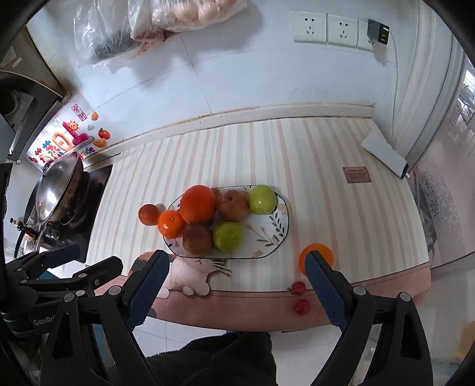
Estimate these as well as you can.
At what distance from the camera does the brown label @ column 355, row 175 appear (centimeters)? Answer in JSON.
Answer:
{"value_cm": 38.1}
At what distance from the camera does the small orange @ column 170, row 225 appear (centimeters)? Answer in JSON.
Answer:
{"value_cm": 35.8}
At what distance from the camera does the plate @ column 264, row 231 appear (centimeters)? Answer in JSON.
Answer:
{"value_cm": 36.3}
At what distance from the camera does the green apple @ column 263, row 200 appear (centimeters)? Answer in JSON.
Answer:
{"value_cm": 34.2}
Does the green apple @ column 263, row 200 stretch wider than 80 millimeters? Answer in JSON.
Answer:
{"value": false}
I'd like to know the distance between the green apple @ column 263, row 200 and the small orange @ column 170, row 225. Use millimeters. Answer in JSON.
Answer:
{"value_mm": 192}
